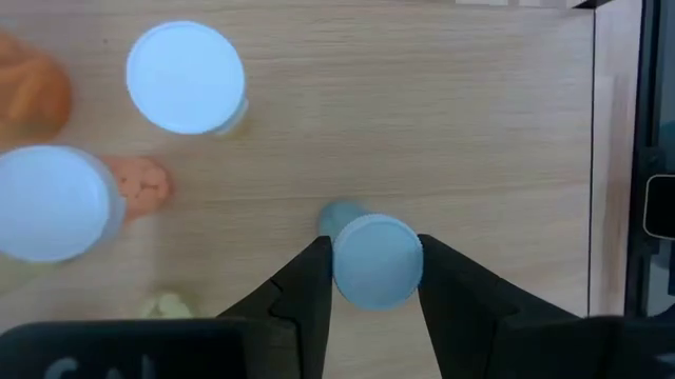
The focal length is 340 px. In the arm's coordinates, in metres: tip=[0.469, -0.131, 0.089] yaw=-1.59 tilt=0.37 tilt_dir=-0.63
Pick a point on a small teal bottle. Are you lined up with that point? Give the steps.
Small teal bottle: pixel (377, 261)
Where the gripper would land: (372, 252)
Error right in the picture ~ -0.004 m
Error up in the picture ~ 0.001 m
Picture right, in the arm's axes = (cos(yaw), sin(yaw)) = (cos(-1.59), sin(-1.59)) = (-0.019, -1.000)
Picture up, in the arm's axes = (-sin(yaw), cos(yaw)) = (1.000, -0.019)
Move = error right * picture right + error up * picture up = -0.004 * (-0.019, -1.000) + 0.001 * (1.000, -0.019) = (0.001, 0.004) m
Goal = tip + move = (0.469, -0.131) + (0.001, 0.004) = (0.470, -0.127) m
Length of the move = sqrt(0.001**2 + 0.004**2) = 0.004 m
Lined up (within 0.02 m)? 0.004 < 0.02, so yes
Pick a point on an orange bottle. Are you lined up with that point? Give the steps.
Orange bottle: pixel (58, 203)
Where the gripper would land: (372, 252)
Error right in the picture ~ -0.077 m
Error up in the picture ~ 0.019 m
Picture right, in the arm's axes = (cos(yaw), sin(yaw)) = (cos(-1.59), sin(-1.59)) = (-0.019, -1.000)
Picture up, in the arm's axes = (-sin(yaw), cos(yaw)) = (1.000, -0.019)
Move = error right * picture right + error up * picture up = -0.077 * (-0.019, -1.000) + 0.019 * (1.000, -0.019) = (0.020, 0.077) m
Goal = tip + move = (0.469, -0.131) + (0.020, 0.077) = (0.489, -0.054) m
Length of the move = sqrt(0.020**2 + 0.077**2) = 0.080 m
Lined up (within 0.02 m)? 0.080 >= 0.02, so no
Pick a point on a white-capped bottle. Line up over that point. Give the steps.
White-capped bottle: pixel (187, 78)
Where the gripper would land: (372, 252)
Error right in the picture ~ -0.050 m
Error up in the picture ~ 0.047 m
Picture right, in the arm's axes = (cos(yaw), sin(yaw)) = (cos(-1.59), sin(-1.59)) = (-0.019, -1.000)
Picture up, in the arm's axes = (-sin(yaw), cos(yaw)) = (1.000, -0.019)
Move = error right * picture right + error up * picture up = -0.050 * (-0.019, -1.000) + 0.047 * (1.000, -0.019) = (0.048, 0.049) m
Goal = tip + move = (0.469, -0.131) + (0.048, 0.049) = (0.517, -0.082) m
Length of the move = sqrt(0.048**2 + 0.049**2) = 0.069 m
Lined up already (within 0.02 m)? 0.069 >= 0.02, so no
